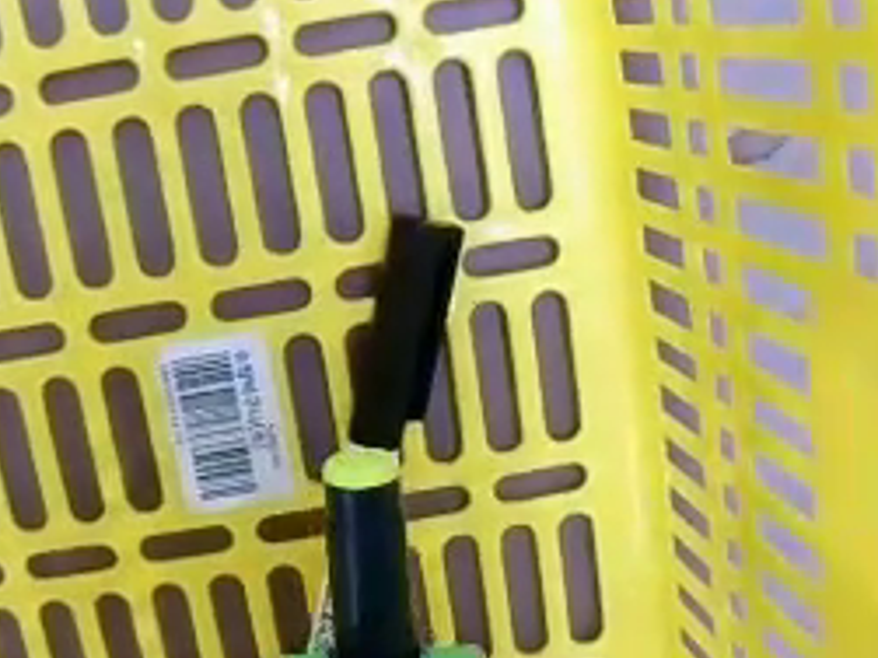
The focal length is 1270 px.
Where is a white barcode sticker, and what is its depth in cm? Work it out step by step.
Location: (225, 418)
Edge pixels: (211, 340), (241, 505)
Span in pixels = √((241 − 211)² + (505 − 340)²) = 168 px
True span ≈ 3.9 cm
Distance from the camera = focal length × true span ÷ span in pixels = 1270 × 3.9 ÷ 168 = 29.5 cm
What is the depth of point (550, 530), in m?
0.290
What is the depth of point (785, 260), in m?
0.199
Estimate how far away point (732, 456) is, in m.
0.235
